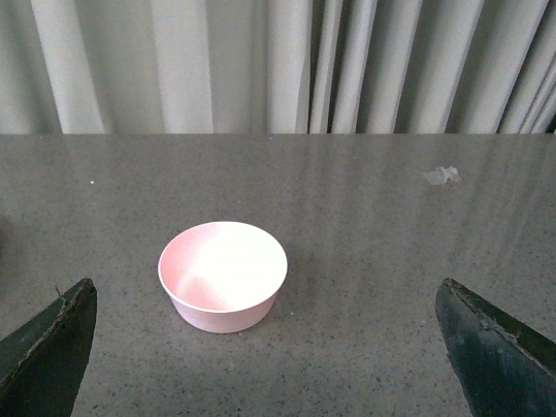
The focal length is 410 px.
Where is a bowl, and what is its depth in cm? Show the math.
Position in the image: (223, 276)
Edges: (194, 325), (245, 222)
Size in pixels = sqrt((245 - 194)^2 + (325 - 222)^2) = 115 px
Actual size: about 11.5 cm
Distance = focal length * actual size / size in pixels = 410 * 11.5 / 115 = 41.0 cm
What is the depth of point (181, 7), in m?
0.610
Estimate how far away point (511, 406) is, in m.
0.076
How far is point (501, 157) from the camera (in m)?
0.658
